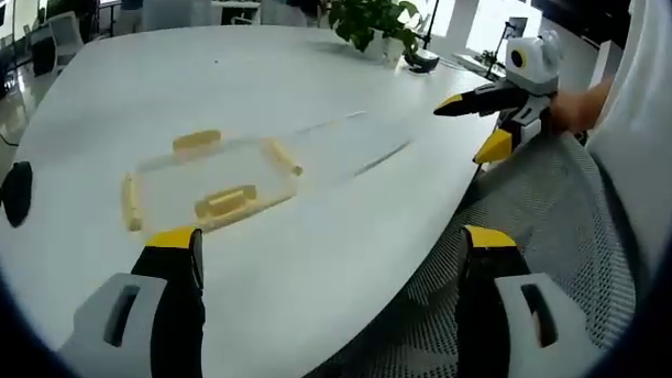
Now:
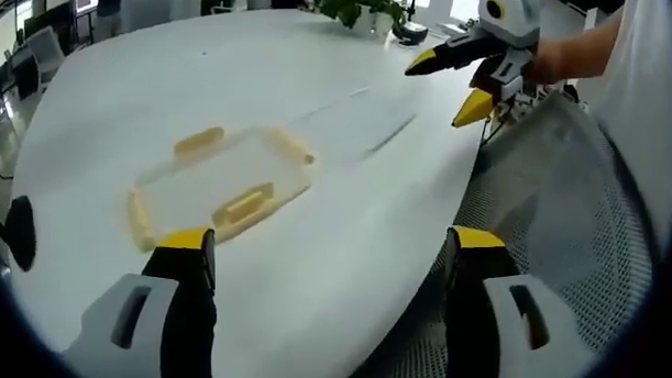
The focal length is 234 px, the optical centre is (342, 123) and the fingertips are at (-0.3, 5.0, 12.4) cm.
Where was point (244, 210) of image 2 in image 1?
[226, 206]
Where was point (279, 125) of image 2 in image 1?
[274, 137]
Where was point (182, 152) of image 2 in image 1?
[180, 148]
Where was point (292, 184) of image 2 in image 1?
[277, 190]
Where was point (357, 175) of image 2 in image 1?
[343, 191]
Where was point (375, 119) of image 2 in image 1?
[371, 140]
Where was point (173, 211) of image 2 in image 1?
[163, 199]
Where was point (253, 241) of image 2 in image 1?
[234, 237]
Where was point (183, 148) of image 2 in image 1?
[181, 145]
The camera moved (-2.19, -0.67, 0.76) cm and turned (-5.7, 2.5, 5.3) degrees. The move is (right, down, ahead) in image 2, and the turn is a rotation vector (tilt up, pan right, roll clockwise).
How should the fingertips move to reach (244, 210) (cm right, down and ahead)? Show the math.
Same point in image 1: (226, 206)
Lens distortion: too large to triangulate
Depth by eye ≈ 17.6 cm
Right of the camera ≈ -8.3 cm
Down from the camera ≈ 7.4 cm
From the fingertips = (right, down, depth) − fingertips = (-8.3, 7.4, 17.6) − (-0.3, 5.0, 12.4) = (-8.0, 2.4, 5.2) cm
If I closed now, would that point be between the fingertips? no
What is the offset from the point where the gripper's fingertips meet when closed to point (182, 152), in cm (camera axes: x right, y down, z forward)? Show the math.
Same point in image 1: (180, 148)
Lens distortion: too large to triangulate
Depth by eye ≈ 20.5 cm
Right of the camera ≈ -17.1 cm
Down from the camera ≈ 3.1 cm
From the fingertips = (right, down, depth) − fingertips = (-17.1, 3.1, 20.5) − (-0.3, 5.0, 12.4) = (-16.8, -1.9, 8.1) cm
If I closed now, would that point be between the fingertips? no
